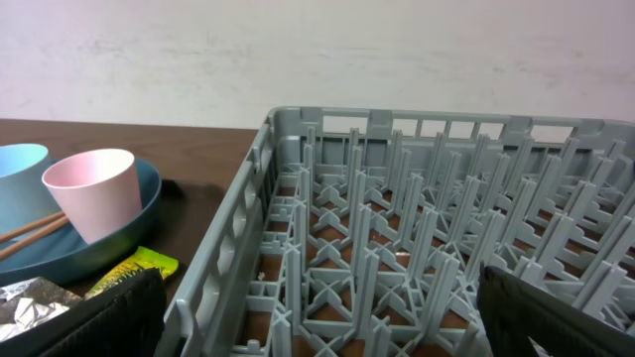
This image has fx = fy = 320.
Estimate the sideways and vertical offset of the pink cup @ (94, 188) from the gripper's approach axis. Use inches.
Move the gripper 7.8in to the left and 2.2in down.
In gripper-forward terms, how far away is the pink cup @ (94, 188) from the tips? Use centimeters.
18.2cm along the approach axis.
